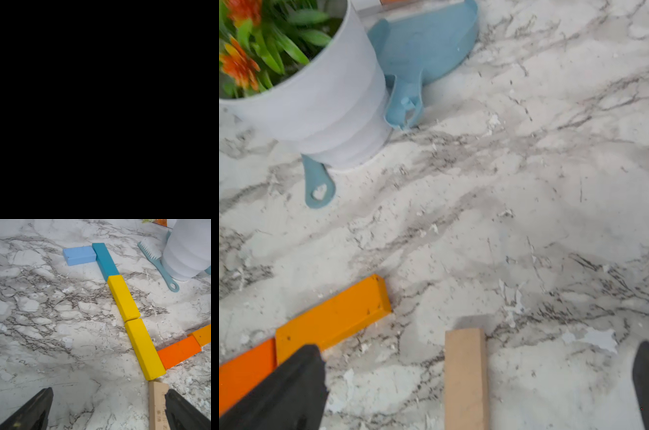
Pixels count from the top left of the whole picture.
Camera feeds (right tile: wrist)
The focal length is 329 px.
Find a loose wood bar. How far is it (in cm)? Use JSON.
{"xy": [466, 419], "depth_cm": 19.5}
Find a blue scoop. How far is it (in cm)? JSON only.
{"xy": [428, 39], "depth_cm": 39.0}
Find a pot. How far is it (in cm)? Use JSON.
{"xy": [326, 100], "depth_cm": 24.7}
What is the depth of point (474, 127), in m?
0.32
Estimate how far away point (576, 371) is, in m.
0.20
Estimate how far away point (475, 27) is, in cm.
36.3
